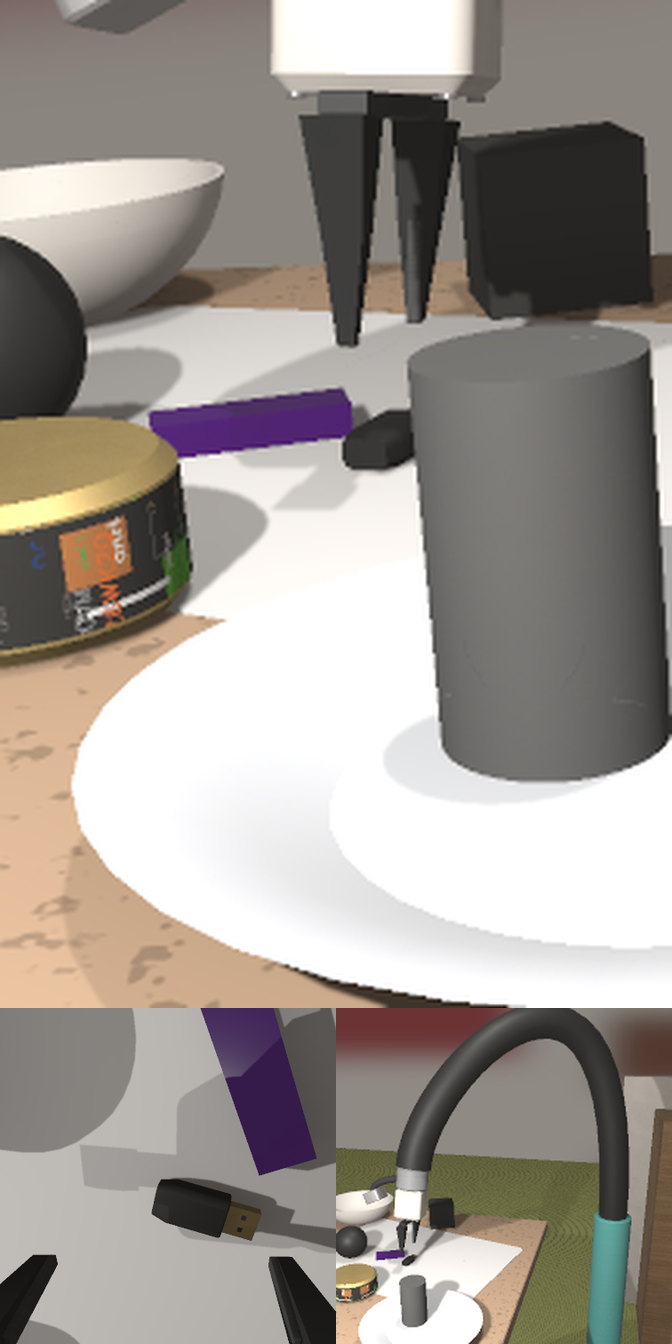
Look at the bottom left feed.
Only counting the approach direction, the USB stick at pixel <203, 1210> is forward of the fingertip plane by 2.4 centimeters.
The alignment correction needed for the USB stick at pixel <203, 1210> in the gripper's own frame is 1.3 centimeters to the right and 0.3 centimeters up.
